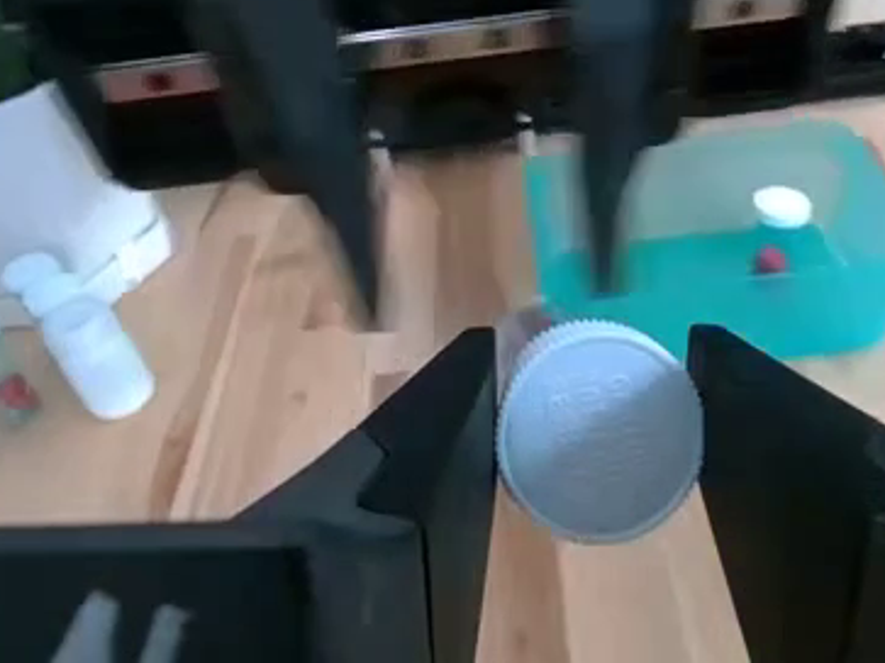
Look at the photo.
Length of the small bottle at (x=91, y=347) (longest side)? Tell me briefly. Estimated 3.1 in.
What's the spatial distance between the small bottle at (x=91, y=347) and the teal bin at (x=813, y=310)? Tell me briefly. Around 13.4 in, point to point.
